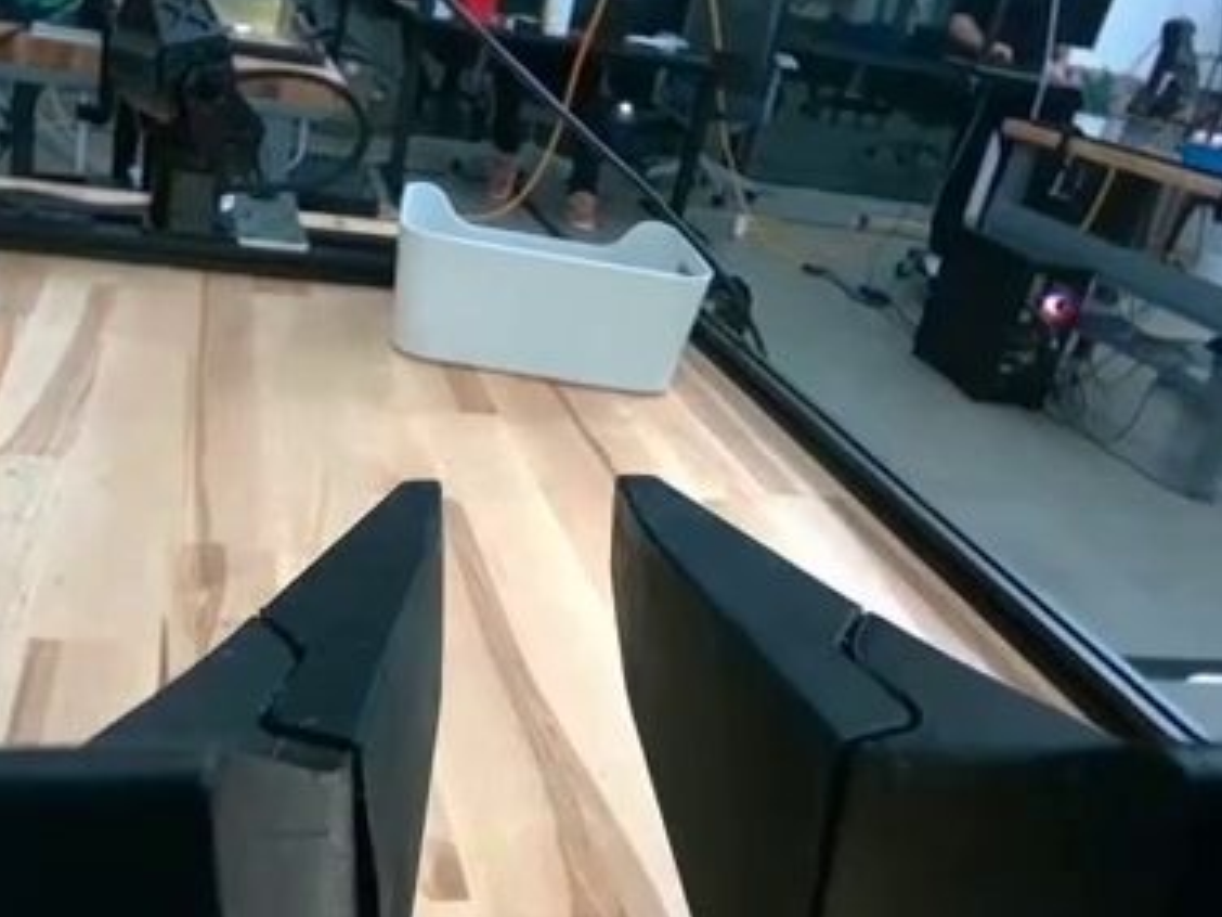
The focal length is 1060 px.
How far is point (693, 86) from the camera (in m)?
4.604
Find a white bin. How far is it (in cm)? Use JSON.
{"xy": [531, 304], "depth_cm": 63.5}
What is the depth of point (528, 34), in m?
4.537
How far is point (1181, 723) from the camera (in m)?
0.401
